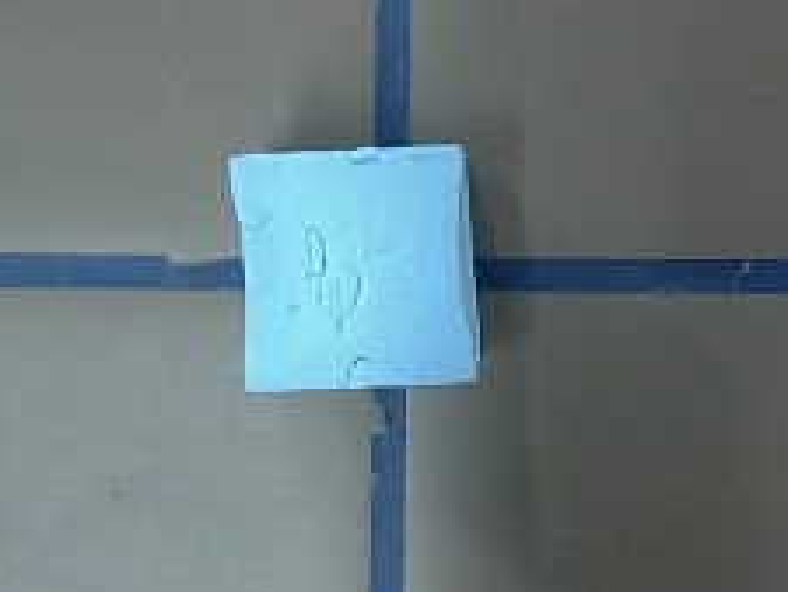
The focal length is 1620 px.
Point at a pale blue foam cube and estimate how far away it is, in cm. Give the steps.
Location: (355, 236)
Edges: (347, 152), (363, 386)
Size in the image = √((363 - 347)² + (386 - 152)²) = 235 px
Actual size ≈ 5.8 cm
Distance = focal length · actual size / size in the image = 1620 · 5.8 / 235 = 40.0 cm
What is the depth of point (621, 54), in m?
0.455
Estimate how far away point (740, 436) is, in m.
0.462
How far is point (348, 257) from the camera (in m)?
0.402
